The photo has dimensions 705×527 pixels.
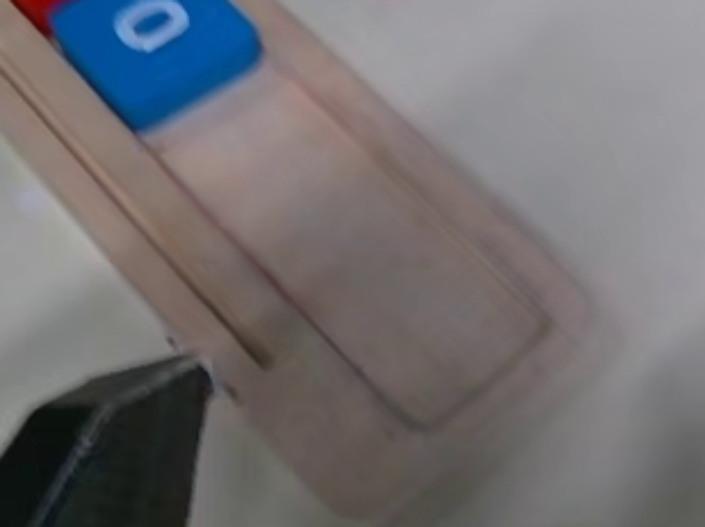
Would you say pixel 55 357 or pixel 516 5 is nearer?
pixel 55 357

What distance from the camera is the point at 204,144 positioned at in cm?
18.2

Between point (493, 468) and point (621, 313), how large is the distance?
0.04 meters

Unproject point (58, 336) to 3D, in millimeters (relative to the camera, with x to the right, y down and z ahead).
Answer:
(-52, 13, 164)

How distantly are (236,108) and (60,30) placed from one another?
3.8cm

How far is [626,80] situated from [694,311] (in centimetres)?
5.5

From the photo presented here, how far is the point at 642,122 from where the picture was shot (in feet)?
0.60

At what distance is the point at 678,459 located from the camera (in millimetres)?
146

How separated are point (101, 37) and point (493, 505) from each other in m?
0.12

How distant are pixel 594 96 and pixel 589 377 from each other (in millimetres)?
64

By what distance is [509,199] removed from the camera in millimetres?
176

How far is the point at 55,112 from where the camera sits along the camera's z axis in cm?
18.6

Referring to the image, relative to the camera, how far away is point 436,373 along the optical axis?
15.6cm

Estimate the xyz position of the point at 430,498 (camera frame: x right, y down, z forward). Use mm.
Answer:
(13, 39, 145)

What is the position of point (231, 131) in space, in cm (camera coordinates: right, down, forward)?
(-2.4, -2.6, 18.3)

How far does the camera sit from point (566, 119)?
7.26 inches

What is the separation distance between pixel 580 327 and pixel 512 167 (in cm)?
3.7

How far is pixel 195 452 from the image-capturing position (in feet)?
0.32

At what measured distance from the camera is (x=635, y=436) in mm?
149
